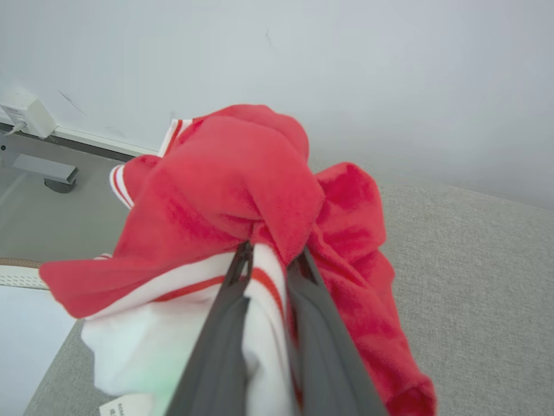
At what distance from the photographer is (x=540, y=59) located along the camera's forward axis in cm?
28.8

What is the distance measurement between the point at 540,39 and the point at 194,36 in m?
0.401

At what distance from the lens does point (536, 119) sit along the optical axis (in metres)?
0.339

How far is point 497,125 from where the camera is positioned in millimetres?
361

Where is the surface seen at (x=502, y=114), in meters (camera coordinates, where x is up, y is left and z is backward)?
(0.114, -0.274, -0.348)

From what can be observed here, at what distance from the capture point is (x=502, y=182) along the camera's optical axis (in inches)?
16.93

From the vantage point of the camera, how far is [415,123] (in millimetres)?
394

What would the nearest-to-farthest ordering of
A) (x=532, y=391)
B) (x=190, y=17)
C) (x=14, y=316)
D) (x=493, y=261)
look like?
(x=532, y=391) < (x=493, y=261) < (x=190, y=17) < (x=14, y=316)

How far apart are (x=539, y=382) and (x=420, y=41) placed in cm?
31.9

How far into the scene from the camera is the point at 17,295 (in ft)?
1.422

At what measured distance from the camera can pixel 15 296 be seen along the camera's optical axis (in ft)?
1.421

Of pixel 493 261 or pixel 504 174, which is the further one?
pixel 504 174

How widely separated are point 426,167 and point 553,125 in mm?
154

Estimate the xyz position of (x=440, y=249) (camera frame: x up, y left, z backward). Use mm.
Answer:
(-31, -120, -215)

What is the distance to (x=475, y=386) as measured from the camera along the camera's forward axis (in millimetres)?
165

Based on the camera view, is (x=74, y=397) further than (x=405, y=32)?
No

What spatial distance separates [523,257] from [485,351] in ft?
0.280

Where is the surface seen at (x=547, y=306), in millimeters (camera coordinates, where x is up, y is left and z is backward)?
(-66, -182, -193)

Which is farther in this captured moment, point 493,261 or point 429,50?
point 429,50

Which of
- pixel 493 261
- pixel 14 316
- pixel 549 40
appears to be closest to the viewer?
pixel 493 261

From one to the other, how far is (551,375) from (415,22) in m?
0.323

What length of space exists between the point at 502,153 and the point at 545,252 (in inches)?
8.96

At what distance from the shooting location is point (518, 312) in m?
0.190
